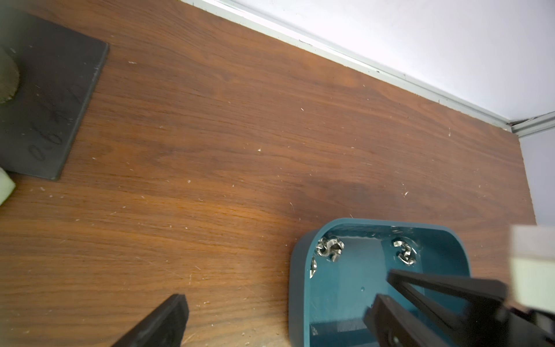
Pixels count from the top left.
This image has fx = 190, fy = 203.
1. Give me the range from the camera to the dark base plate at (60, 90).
It's 18.8 centimeters away.
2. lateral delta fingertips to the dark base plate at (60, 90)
21.0 centimeters left, approximately.
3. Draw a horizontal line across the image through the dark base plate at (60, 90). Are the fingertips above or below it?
In the image, the fingertips are below the dark base plate at (60, 90).
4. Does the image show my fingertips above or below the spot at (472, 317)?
In the image, the fingertips are above the spot at (472, 317).
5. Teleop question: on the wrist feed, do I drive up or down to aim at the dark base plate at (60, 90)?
Up, in the camera frame.
